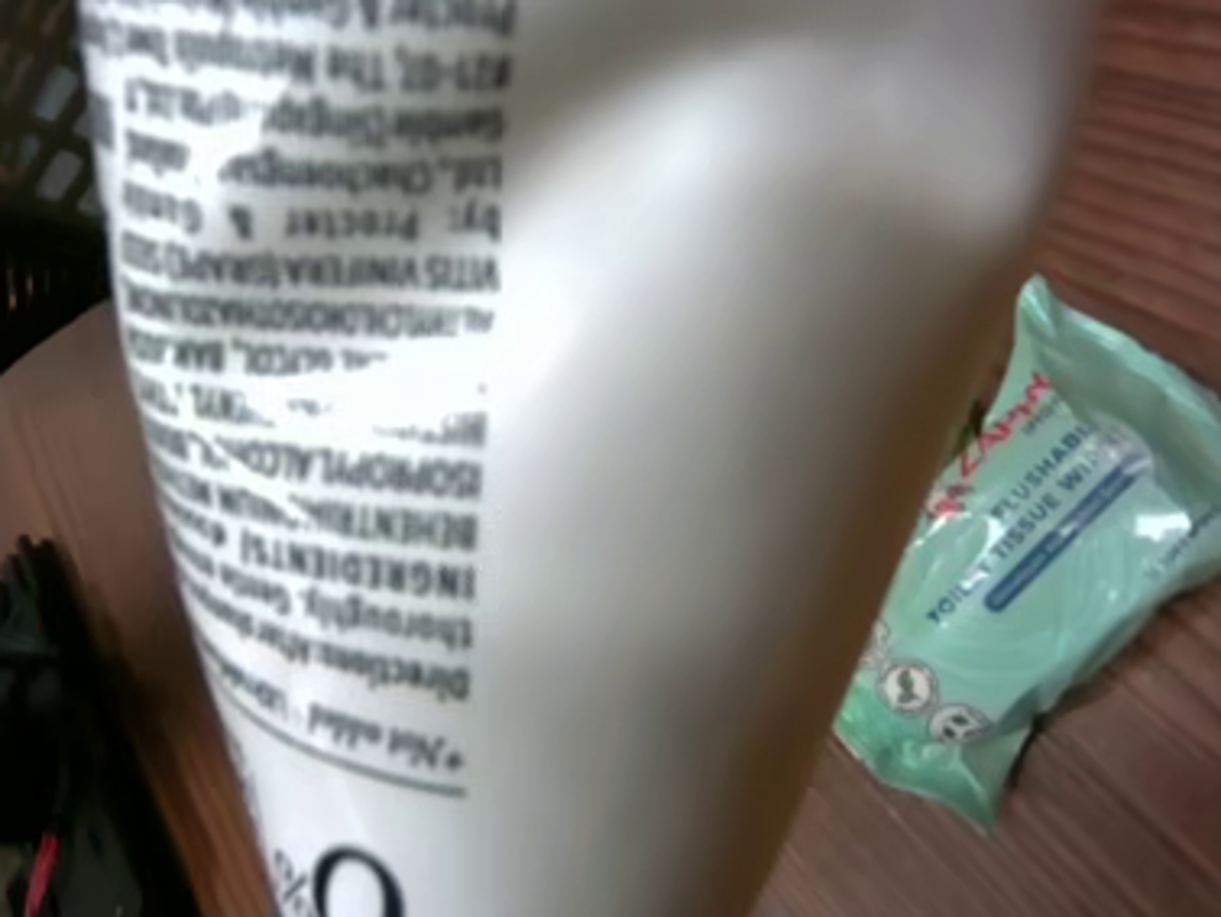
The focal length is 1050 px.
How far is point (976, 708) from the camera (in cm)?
24.7
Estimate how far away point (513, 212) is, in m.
0.050
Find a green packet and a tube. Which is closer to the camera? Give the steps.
Green packet: at (1109, 490), depth ≈ 23.6 cm
Tube: at (578, 127), depth ≈ 4.8 cm
Compare the depths: 4.8 < 23.6
Closer to the camera: tube
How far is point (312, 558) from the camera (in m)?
0.054
